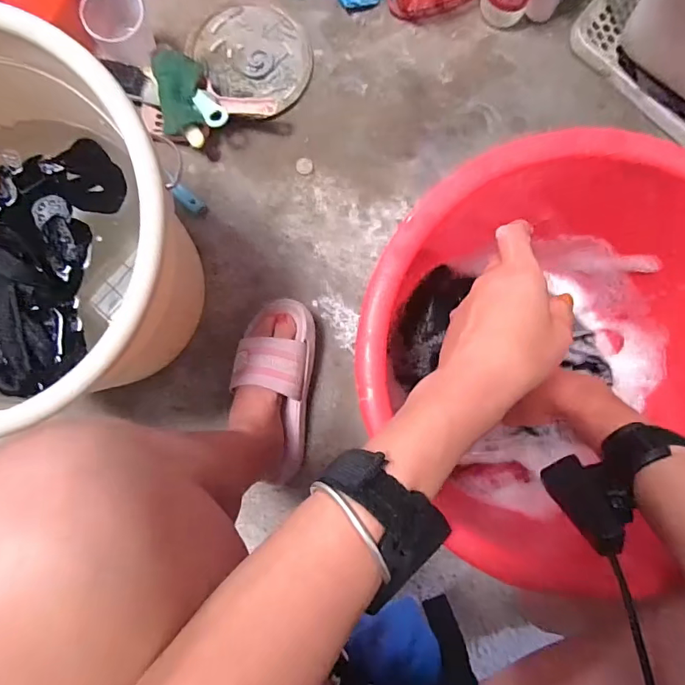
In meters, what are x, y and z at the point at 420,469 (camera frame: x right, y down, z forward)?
(0.037, 0.062, 0.217)

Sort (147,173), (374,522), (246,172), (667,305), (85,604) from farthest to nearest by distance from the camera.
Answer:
(246,172), (667,305), (147,173), (374,522), (85,604)

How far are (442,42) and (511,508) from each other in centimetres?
63.5

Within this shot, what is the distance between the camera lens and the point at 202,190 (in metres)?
0.628

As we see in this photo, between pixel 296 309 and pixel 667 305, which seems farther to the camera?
pixel 296 309

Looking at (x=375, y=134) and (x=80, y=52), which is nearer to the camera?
(x=80, y=52)

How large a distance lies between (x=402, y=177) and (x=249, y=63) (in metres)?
0.268

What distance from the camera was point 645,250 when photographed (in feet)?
1.444

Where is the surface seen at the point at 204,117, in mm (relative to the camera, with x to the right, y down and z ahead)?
(-178, -285, 595)

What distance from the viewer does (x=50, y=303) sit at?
0.438 meters

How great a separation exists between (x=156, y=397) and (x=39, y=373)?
0.541ft

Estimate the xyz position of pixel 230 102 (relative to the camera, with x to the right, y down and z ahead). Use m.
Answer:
(-0.149, -0.313, 0.615)

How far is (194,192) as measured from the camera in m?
0.623

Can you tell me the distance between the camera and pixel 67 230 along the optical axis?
0.454 meters

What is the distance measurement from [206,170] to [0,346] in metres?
0.344

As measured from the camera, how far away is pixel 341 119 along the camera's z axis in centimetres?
66.0

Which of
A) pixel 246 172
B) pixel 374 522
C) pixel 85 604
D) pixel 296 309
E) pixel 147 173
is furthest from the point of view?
pixel 246 172

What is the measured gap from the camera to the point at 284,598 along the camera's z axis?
180 mm

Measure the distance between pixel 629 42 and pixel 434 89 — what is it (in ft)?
0.826

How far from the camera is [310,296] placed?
2.088 ft

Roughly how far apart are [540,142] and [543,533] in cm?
34.2

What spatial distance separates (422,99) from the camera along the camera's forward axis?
0.671 metres

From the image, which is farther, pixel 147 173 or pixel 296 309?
pixel 296 309
